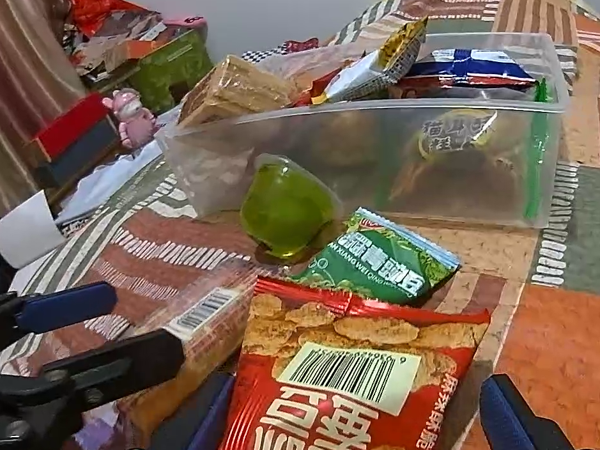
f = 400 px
Query: With the pink toy as the goal, is the required motion of the green pea packet to the left or to the right in the image? Answer in JSON.
Result: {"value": "left"}
Query: In terms of distance from the camera, is the green pea packet closer or farther than the red cracker bag at 345,447? Answer in JSON.
Result: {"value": "farther"}
Query: For the green jelly cup to reach the pink toy, which depth direction relative to the camera is needed: farther or closer? Answer in JSON.
Result: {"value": "farther"}
Query: left or right: which way should the long biscuit pack move to be centred horizontally in the shot? Answer in JSON.
Result: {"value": "right"}
Query: Toward the red cracker bag at 345,447, does the green pea packet need to move up or down in the image? Answer in JSON.
Result: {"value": "down"}
